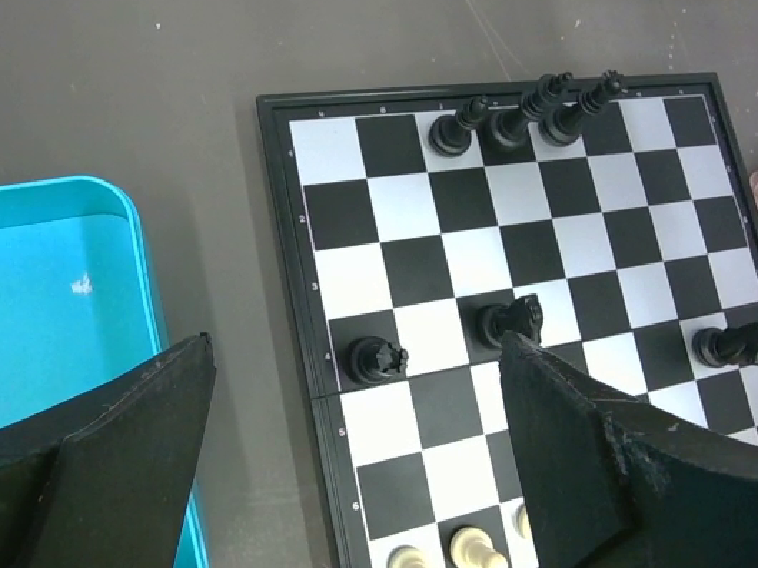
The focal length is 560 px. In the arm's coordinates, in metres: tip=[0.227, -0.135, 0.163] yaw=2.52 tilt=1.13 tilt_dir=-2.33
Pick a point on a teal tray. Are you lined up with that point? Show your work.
Teal tray: pixel (20, 286)
Where the gripper would land, going straight down: (279, 379)
Error right in the picture ≈ -0.126 m
Error up in the picture ≈ 0.042 m
Picture right, in the arm's axes = (cos(yaw), sin(yaw)) = (cos(2.52), sin(2.52)) = (-0.813, 0.582)
Picture up, in the arm's axes = (-sin(yaw), cos(yaw)) = (-0.582, -0.813)
Move = error right × picture right + error up × picture up = -0.126 × (-0.813, 0.582) + 0.042 × (-0.582, -0.813) = (0.078, -0.107) m
Goal = tip + move = (0.227, -0.135) + (0.078, -0.107) = (0.305, -0.242) m
Length of the move = √(0.078² + (-0.107)²) = 0.132 m
Lined up (within 0.02 m)? 0.132 ≥ 0.02, so no
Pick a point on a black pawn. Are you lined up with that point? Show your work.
Black pawn: pixel (449, 133)
Where the gripper would land, going straight down: (279, 379)
Error right in the picture ≈ 0.082 m
Error up in the picture ≈ 0.130 m
Picture right, in the arm's axes = (cos(yaw), sin(yaw)) = (cos(2.52), sin(2.52)) = (-0.813, 0.582)
Picture up, in the arm's axes = (-sin(yaw), cos(yaw)) = (-0.582, -0.813)
Move = error right × picture right + error up × picture up = 0.082 × (-0.813, 0.582) + 0.130 × (-0.582, -0.813) = (-0.142, -0.058) m
Goal = tip + move = (0.227, -0.135) + (-0.142, -0.058) = (0.085, -0.193) m
Length of the move = √((-0.142)² + (-0.058)²) = 0.153 m
Lined up (within 0.02 m)? 0.153 ≥ 0.02, so no
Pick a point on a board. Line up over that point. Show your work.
Board: pixel (627, 225)
Where the gripper would land, going straight down: (279, 379)
Error right in the picture ≈ 0.203 m
Error up in the picture ≈ 0.093 m
Picture right, in the arm's axes = (cos(yaw), sin(yaw)) = (cos(2.52), sin(2.52)) = (-0.813, 0.582)
Picture up, in the arm's axes = (-sin(yaw), cos(yaw)) = (-0.582, -0.813)
Move = error right × picture right + error up × picture up = 0.203 × (-0.813, 0.582) + 0.093 × (-0.582, -0.813) = (-0.219, 0.043) m
Goal = tip + move = (0.227, -0.135) + (-0.219, 0.043) = (0.008, -0.092) m
Length of the move = √((-0.219)² + 0.043²) = 0.223 m
Already lined up (within 0.02 m)? 0.223 ≥ 0.02, so no
